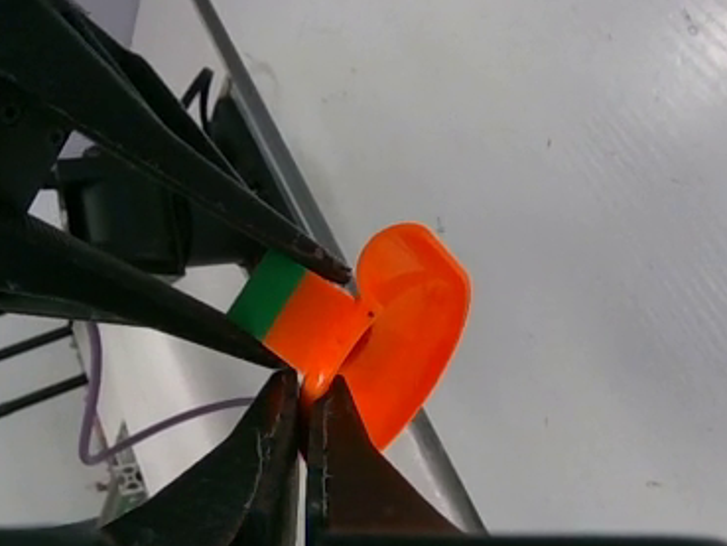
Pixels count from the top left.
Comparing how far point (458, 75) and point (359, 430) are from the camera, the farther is point (458, 75).
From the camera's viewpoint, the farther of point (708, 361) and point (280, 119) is point (280, 119).
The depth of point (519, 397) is 372 millimetres.
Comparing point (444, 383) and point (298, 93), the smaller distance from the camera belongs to point (444, 383).
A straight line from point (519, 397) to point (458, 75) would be 160 millimetres long.
